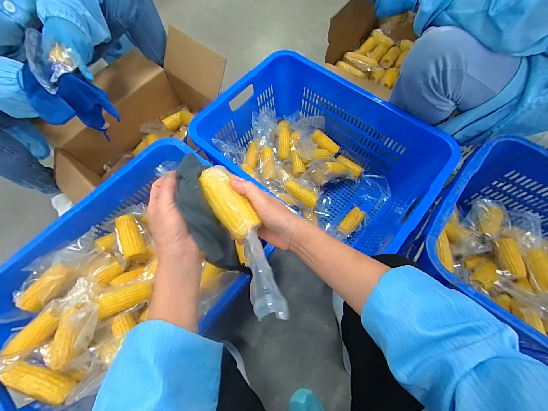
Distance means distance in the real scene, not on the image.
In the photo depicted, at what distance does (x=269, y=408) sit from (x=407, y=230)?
0.601 m

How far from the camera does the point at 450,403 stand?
21.1cm

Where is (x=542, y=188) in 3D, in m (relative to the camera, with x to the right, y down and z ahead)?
(0.714, -0.044, 0.625)

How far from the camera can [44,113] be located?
1.782ft

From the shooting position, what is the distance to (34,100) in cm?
52.2

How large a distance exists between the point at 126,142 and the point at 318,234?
0.928 meters

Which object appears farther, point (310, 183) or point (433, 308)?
point (310, 183)

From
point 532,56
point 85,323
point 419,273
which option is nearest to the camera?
point 419,273

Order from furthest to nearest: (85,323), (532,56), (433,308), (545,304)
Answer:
(545,304)
(532,56)
(85,323)
(433,308)

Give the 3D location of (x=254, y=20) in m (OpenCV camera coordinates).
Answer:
(-0.108, -1.020, 1.295)

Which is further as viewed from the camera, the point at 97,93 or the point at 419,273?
the point at 97,93

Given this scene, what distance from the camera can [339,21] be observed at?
2.422 ft

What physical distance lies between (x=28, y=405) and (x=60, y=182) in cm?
62.0

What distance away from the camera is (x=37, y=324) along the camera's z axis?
19.57 inches

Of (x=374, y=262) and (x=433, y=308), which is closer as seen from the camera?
(x=433, y=308)

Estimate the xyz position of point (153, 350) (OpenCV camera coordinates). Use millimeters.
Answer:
(-135, 163, 263)

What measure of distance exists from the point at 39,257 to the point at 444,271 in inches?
35.62

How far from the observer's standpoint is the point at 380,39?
3.254 feet

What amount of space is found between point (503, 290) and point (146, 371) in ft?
2.841

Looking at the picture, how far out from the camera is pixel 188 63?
74.4 centimetres

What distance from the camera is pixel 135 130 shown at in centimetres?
93.0

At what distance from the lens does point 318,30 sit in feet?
3.696

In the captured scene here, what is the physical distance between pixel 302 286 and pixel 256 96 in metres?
0.631
